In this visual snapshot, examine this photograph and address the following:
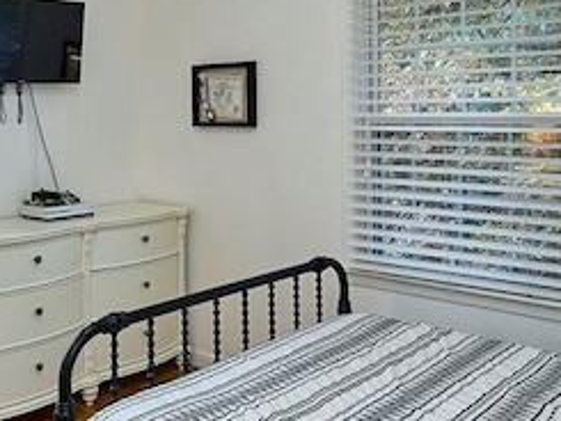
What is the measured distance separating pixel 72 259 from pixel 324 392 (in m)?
1.75

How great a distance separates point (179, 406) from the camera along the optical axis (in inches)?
79.3

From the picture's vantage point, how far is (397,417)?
2076 millimetres

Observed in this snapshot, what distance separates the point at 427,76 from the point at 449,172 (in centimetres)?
39

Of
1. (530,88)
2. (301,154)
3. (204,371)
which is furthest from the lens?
(301,154)

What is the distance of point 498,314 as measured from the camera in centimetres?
326

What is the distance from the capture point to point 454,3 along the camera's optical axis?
3278mm

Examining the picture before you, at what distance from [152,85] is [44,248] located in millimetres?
1282

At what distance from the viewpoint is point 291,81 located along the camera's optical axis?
376 cm

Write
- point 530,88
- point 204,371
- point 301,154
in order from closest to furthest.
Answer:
point 204,371, point 530,88, point 301,154

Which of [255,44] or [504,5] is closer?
[504,5]

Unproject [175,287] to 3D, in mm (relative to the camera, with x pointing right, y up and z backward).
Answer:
(-549, -397, -4160)

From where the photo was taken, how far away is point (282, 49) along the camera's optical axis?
3.78 meters

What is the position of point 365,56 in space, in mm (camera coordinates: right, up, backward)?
(343, 646, -3543)

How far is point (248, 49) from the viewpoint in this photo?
12.8 feet

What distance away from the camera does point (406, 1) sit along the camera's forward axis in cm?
342

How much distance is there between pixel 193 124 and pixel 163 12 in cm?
63

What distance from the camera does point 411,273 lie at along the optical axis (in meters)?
3.44

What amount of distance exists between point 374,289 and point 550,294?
2.43 ft

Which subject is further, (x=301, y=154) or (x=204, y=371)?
(x=301, y=154)

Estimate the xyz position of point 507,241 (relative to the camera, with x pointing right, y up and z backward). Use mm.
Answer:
(837, -121, -3196)

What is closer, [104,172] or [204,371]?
[204,371]

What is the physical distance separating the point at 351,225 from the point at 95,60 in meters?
1.62
